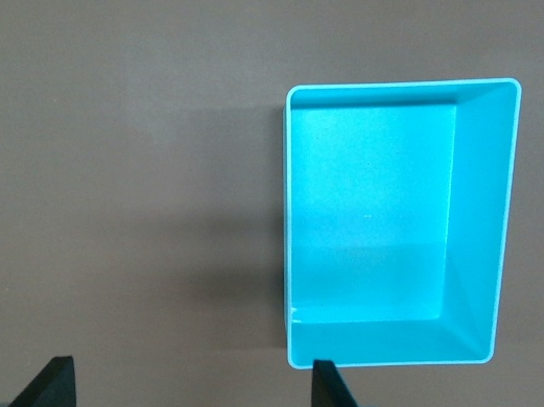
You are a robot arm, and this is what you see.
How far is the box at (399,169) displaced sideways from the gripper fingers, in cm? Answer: Best guess: 24.2 cm right.
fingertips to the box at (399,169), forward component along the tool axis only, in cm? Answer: The box at (399,169) is 36.9 cm ahead.
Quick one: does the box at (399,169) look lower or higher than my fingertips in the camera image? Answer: The box at (399,169) is higher in the camera image.
